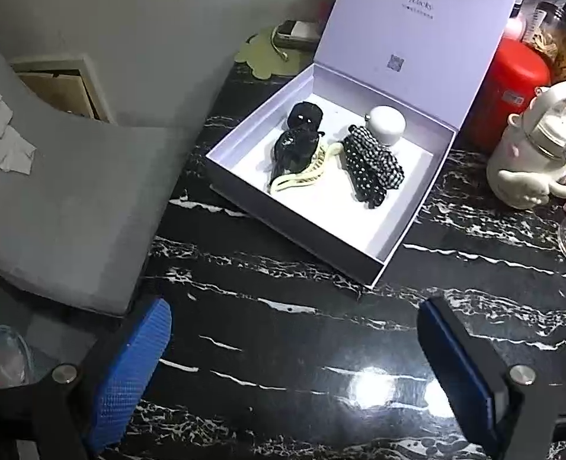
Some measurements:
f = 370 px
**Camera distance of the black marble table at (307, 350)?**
349mm

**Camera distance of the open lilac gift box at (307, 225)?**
362mm

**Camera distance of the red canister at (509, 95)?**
382mm

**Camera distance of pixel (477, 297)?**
374mm

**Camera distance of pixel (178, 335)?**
353mm

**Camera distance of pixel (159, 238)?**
408mm

